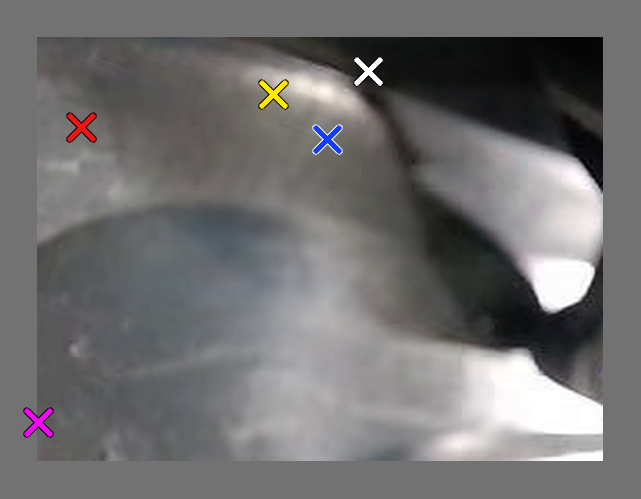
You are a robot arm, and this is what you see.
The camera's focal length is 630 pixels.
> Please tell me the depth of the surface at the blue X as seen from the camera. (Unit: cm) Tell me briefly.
Around 10.3 cm.
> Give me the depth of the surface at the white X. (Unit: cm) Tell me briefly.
Around 10.1 cm.
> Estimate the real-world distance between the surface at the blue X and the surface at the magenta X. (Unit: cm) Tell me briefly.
approx 6.0 cm
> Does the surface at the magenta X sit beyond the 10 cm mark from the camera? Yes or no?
No.
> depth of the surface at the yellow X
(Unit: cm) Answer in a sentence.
It's 10.1 cm away.
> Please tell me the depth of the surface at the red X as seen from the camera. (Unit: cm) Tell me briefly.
Looks like 8.9 cm.
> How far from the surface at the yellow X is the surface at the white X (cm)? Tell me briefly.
1.5 cm
